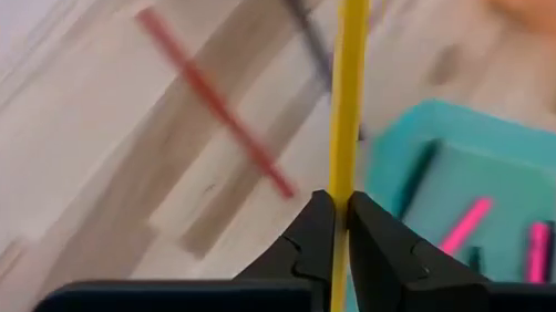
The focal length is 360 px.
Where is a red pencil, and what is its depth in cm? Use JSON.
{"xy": [150, 19], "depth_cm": 24.1}
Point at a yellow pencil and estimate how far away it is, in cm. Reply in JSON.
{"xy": [347, 106], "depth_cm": 9.2}
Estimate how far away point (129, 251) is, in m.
0.230
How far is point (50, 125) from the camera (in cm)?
22.5
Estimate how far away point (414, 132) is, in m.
0.277
